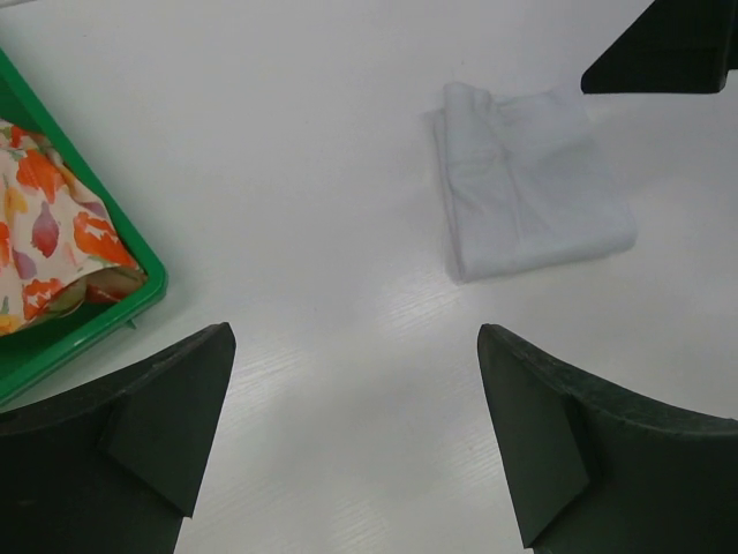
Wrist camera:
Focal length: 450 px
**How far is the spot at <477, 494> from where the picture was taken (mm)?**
Approximately 380 millimetres.

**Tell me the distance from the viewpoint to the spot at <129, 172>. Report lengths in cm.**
The camera is 40 centimetres from the spot at <129, 172>.

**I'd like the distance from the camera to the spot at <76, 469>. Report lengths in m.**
The spot at <76, 469> sits about 0.07 metres away.

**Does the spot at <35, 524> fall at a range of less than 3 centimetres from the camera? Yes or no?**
no

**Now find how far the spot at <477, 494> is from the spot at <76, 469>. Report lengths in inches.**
~14 inches

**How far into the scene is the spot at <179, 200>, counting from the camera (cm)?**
40 centimetres, roughly.

